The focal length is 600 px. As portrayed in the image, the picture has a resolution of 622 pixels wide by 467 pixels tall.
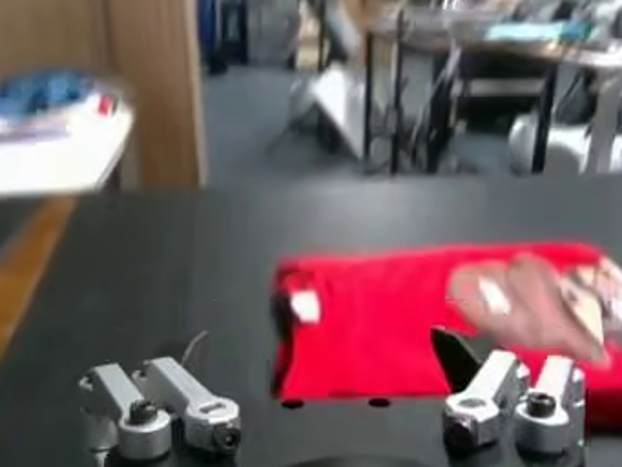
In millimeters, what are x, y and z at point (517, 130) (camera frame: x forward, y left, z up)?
(3200, -1104, 555)

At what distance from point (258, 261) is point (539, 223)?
31.1 centimetres

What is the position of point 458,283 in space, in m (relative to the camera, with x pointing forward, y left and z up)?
(0.454, -0.111, -0.037)

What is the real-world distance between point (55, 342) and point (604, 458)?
373 millimetres

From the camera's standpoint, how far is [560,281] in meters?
0.451

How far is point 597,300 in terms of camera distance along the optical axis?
0.437 meters

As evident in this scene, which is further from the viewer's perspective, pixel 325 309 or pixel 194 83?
pixel 194 83

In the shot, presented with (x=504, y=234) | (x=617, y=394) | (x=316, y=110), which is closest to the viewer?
(x=617, y=394)

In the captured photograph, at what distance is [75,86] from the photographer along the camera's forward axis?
100.8 cm

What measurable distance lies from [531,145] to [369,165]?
85.8cm

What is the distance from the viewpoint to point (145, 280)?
1.750ft

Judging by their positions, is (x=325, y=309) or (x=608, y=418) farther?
(x=325, y=309)

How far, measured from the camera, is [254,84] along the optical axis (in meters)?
5.402

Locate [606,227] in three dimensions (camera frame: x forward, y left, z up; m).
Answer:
(0.643, -0.315, 0.007)

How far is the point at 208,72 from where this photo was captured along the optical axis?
19.800ft

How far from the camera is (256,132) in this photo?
399.4 cm

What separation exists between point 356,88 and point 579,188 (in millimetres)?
3085

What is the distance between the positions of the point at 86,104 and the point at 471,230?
69.8 centimetres

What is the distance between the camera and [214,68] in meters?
6.102

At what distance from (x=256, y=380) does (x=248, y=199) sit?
327 mm

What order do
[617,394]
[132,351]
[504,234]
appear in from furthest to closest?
[504,234] → [132,351] → [617,394]

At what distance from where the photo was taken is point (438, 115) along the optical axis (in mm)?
2409

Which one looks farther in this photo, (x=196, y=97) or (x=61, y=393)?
(x=196, y=97)
